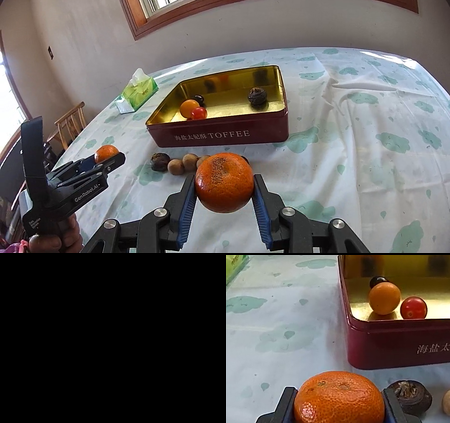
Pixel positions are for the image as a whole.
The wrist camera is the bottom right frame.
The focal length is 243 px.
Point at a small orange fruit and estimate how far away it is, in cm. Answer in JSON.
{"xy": [385, 298], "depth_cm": 26.0}
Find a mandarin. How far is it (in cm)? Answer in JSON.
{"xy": [339, 411], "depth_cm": 9.3}
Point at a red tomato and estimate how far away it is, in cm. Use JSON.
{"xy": [413, 307], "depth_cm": 24.9}
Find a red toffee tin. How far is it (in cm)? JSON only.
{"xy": [440, 346], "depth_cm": 20.1}
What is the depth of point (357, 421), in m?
0.093
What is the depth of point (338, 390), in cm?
10.0
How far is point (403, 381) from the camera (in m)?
0.173
